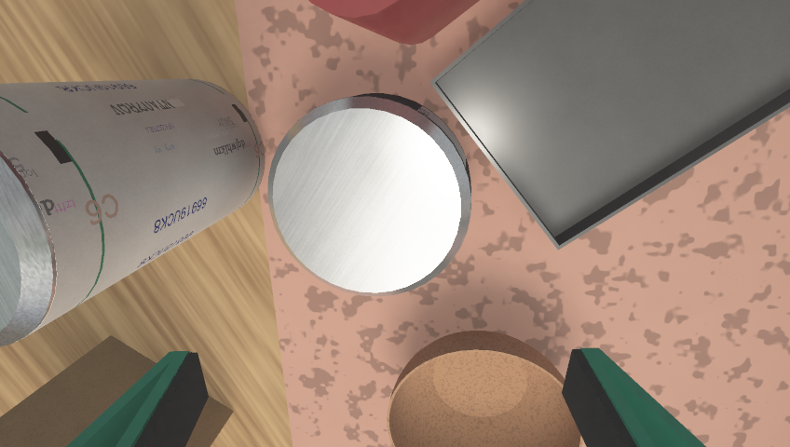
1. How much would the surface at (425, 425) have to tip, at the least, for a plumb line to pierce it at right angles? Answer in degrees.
Roughly 55 deg.
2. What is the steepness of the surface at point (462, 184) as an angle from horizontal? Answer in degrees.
Roughly 43 deg.
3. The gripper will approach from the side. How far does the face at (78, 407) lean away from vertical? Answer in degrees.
Roughly 0 deg.
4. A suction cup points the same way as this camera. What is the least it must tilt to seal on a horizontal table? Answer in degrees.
Roughly 21 deg.
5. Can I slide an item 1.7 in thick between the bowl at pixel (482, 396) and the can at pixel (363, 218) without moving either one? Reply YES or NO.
NO.
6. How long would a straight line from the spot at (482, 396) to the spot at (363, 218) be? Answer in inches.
Roughly 5.0 in.
